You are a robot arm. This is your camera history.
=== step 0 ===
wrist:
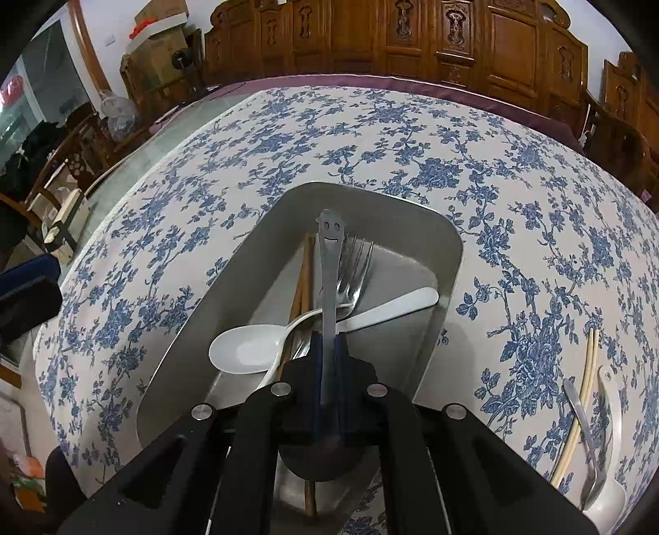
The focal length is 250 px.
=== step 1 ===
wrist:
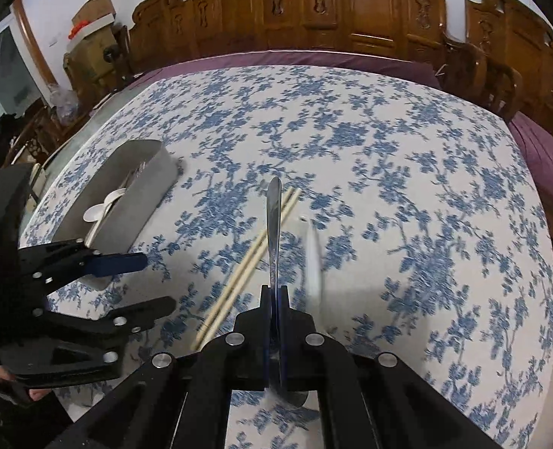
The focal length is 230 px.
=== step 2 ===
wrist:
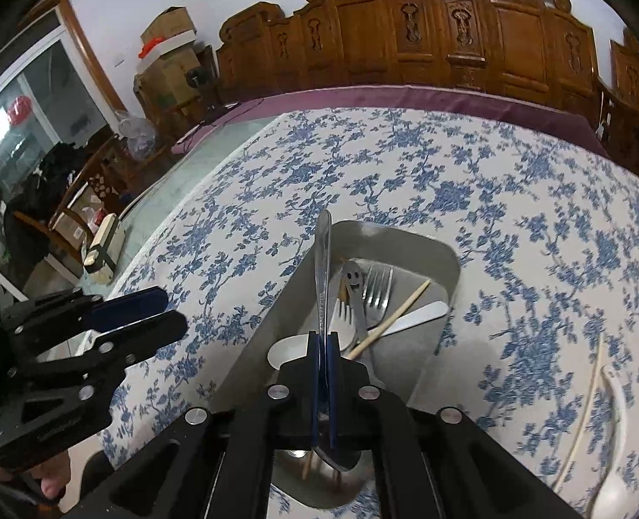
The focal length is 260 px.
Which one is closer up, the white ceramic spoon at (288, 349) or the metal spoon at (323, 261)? The metal spoon
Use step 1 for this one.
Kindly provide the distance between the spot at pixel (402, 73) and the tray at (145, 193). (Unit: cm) 92.2 cm
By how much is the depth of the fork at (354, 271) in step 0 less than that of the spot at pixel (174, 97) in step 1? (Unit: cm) 31.5 cm
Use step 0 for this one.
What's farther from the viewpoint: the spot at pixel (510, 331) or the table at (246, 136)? The table at (246, 136)
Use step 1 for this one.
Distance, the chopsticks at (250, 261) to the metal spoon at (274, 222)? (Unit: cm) 9.0 cm
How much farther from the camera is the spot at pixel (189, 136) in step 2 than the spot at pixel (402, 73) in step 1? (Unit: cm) 60.2 cm
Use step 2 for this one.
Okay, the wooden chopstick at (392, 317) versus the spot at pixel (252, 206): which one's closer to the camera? The wooden chopstick at (392, 317)
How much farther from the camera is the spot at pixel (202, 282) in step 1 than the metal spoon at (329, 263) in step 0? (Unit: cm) 7.2 cm
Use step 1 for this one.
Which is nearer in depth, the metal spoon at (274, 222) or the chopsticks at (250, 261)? The metal spoon
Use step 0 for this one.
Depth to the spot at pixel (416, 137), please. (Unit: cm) 28.6 cm
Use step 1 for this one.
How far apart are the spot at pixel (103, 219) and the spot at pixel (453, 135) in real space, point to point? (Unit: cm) 54.9 cm
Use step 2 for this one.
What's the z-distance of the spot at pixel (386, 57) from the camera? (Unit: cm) 87.9 cm
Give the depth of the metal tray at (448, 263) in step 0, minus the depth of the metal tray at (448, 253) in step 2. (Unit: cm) -3.7 cm
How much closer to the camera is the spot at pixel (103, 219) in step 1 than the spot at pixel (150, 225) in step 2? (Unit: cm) 23.1 cm
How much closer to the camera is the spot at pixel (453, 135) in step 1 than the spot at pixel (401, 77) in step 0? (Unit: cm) 50.6 cm
